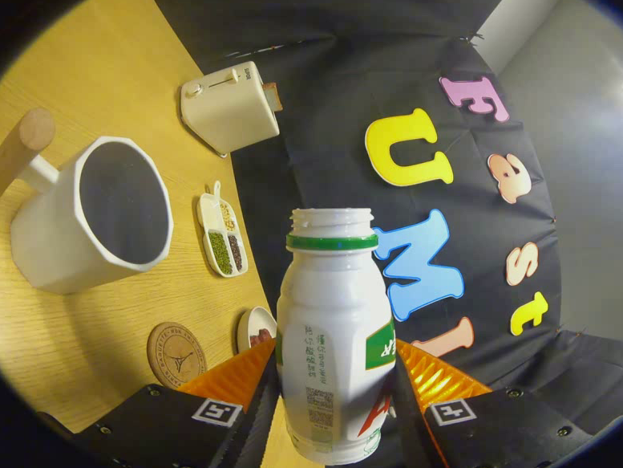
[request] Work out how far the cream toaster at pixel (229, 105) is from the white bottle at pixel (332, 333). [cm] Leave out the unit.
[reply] 60.9
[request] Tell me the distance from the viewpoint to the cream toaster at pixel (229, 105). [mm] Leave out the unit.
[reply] 522
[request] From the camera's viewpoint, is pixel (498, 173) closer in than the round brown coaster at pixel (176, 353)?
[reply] nope
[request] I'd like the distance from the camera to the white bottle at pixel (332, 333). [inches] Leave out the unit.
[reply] 3.7
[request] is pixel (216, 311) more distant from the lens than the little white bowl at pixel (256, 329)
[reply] nope
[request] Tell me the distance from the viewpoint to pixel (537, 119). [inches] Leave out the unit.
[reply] 48.6
